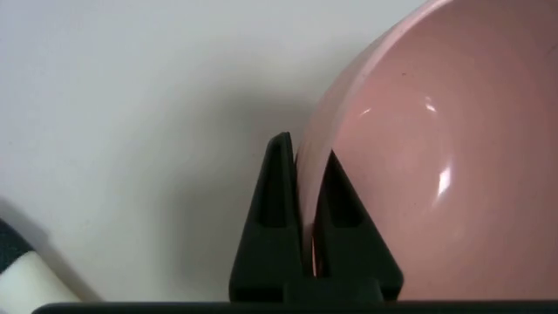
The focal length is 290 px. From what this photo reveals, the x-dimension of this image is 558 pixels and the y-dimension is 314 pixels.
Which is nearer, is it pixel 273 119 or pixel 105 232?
pixel 105 232

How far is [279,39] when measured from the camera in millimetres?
163

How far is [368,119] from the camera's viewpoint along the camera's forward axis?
13.6 centimetres

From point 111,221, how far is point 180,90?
6.7 cm

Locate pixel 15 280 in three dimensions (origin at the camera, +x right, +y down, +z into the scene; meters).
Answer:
(-0.091, 0.041, 0.099)

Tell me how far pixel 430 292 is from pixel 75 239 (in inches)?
6.21

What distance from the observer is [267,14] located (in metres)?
0.165

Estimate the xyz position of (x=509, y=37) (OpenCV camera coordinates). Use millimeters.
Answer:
(88, -47, 106)

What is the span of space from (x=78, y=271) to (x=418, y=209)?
15.4 cm

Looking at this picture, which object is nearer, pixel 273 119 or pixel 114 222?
pixel 114 222

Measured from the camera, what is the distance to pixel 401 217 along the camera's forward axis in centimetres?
14.3

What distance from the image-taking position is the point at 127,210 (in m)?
0.117

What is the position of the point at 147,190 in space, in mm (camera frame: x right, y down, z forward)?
(-56, 12, 122)

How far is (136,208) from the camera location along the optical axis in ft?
0.389

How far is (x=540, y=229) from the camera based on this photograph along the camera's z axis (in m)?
0.130

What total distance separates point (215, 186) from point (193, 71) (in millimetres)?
60

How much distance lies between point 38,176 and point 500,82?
0.197 meters

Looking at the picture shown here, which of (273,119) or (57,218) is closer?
(57,218)

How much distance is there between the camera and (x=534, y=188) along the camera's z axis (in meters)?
0.133

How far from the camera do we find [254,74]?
5.98 inches

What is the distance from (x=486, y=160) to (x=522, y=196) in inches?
0.89
